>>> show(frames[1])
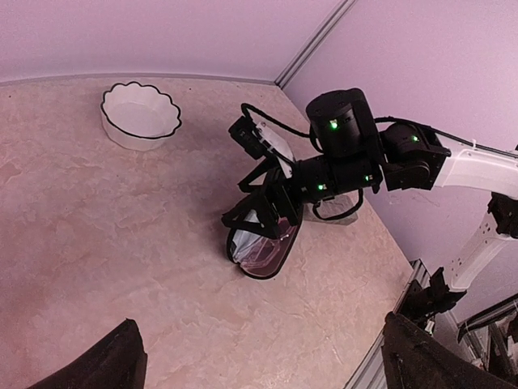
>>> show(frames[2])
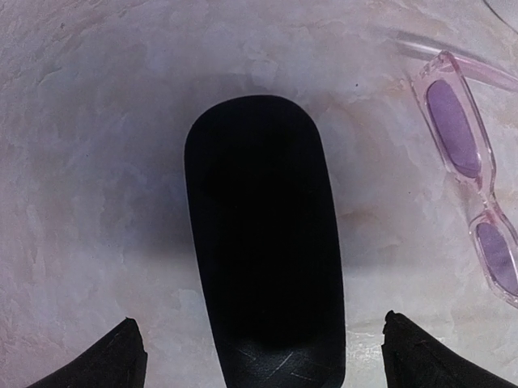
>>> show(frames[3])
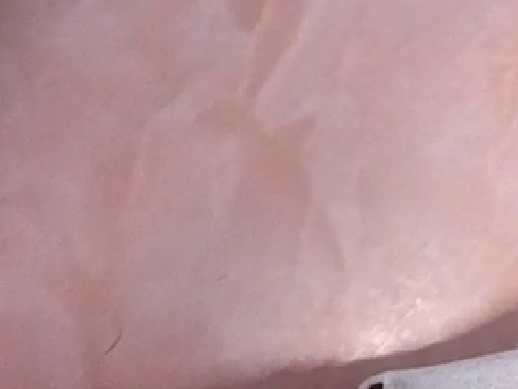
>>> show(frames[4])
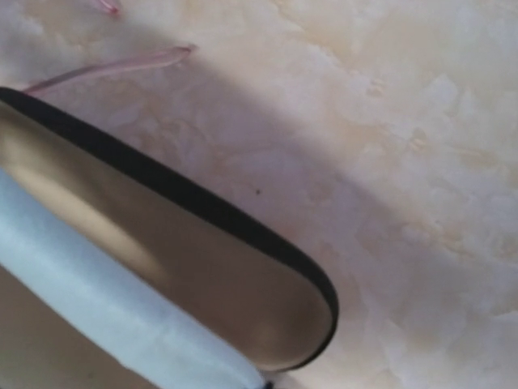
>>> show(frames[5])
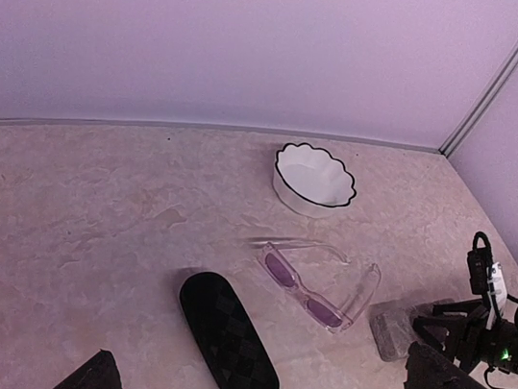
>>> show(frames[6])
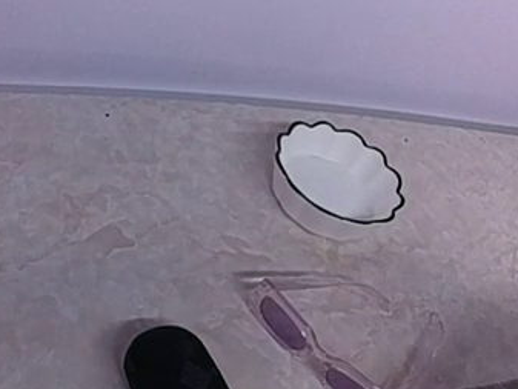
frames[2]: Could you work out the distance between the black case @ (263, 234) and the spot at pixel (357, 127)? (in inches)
3.0 inches
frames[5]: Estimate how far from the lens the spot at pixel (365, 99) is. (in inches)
27.2 inches
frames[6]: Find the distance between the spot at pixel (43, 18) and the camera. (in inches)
19.9 inches
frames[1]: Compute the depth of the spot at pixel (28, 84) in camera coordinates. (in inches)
14.1 inches
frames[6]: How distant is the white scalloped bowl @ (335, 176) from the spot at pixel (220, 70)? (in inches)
7.4 inches
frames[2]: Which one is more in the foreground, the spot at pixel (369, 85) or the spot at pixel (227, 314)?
The spot at pixel (227, 314)
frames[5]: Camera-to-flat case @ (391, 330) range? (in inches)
16.4 inches
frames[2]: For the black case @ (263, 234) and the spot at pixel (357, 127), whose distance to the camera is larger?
The spot at pixel (357, 127)
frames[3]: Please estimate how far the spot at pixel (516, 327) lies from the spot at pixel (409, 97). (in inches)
1.9 inches
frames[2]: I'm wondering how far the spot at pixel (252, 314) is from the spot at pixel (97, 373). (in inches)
2.7 inches
